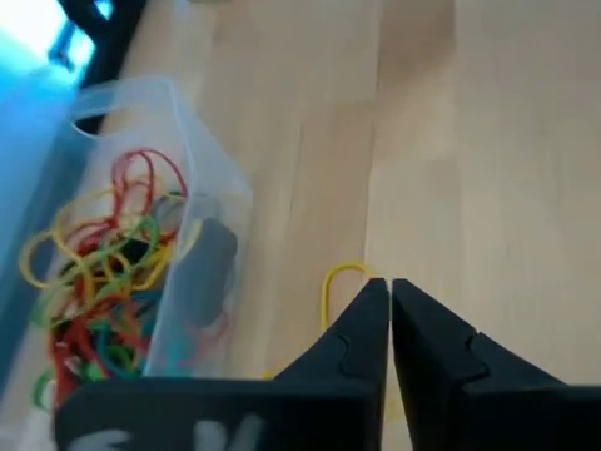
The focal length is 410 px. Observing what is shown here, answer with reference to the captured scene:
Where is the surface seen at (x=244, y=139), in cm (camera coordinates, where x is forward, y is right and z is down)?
(27.0, -3.6, -5.6)

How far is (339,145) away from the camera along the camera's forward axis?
9.28 inches

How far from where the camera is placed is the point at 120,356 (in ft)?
0.693

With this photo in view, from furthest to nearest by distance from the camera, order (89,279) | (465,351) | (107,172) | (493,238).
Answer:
(107,172), (89,279), (493,238), (465,351)

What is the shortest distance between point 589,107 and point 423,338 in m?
0.178

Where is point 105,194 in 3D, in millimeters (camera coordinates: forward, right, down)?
(302, -137, -22)

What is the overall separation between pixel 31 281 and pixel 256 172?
172 millimetres

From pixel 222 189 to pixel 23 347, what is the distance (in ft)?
0.594

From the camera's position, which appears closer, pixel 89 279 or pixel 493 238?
pixel 493 238

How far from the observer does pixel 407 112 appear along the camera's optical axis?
22.5cm

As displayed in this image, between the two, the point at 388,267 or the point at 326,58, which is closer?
the point at 388,267

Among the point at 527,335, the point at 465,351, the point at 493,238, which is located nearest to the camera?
the point at 465,351

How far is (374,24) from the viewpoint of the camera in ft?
0.866

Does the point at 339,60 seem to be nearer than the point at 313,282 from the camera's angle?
No

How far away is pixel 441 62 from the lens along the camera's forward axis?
22.9cm

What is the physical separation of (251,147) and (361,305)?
0.195 m

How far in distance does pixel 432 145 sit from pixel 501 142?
3.4cm

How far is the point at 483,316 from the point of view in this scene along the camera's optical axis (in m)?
0.166

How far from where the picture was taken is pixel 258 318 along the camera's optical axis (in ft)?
0.697

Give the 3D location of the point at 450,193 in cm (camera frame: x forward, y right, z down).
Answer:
(19.5, 7.4, -1.6)

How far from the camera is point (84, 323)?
0.749 feet

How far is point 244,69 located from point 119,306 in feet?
0.598

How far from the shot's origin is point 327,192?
0.226 meters
